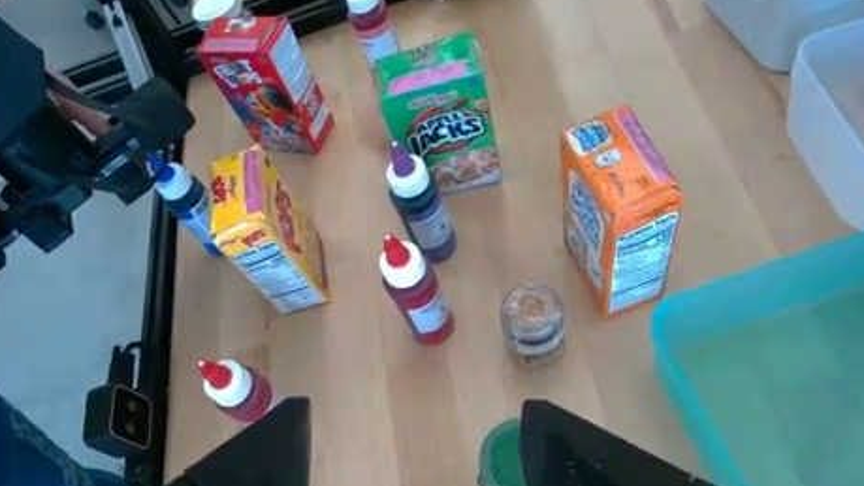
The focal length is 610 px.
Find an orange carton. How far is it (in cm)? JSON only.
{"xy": [620, 210], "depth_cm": 32.5}
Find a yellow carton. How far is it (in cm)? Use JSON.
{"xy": [270, 226], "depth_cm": 41.0}
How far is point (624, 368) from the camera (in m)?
0.408
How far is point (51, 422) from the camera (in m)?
1.640
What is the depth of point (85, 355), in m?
1.708
